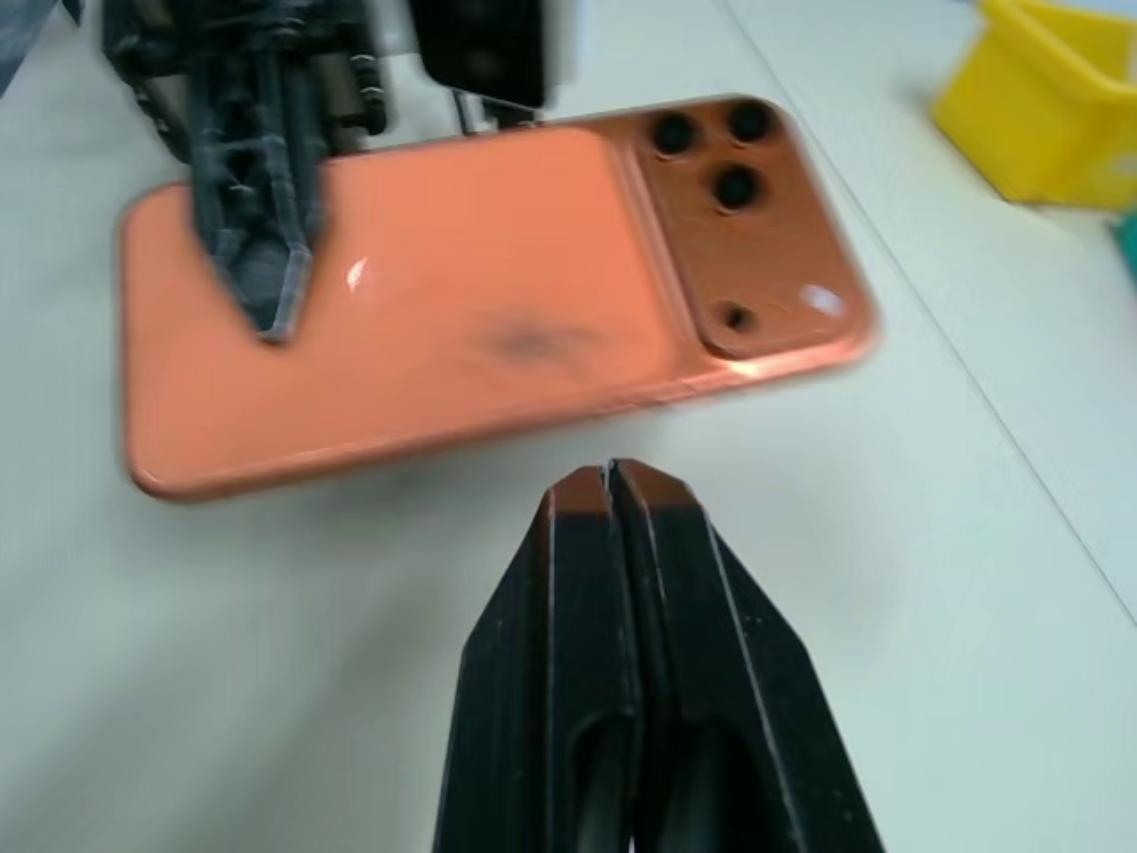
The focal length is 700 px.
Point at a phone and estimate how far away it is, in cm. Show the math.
Location: (542, 276)
Edges: (123, 356), (824, 209)
Span in pixels = √((824 - 123)² + (356 - 209)²) = 716 px
Actual span ≈ 14.4 cm
Depth = focal length × actual span / span in pixels = 700 × 14.4 / 716 = 14.1 cm
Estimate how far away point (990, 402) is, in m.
0.321
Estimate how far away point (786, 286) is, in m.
0.144
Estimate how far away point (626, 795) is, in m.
0.060
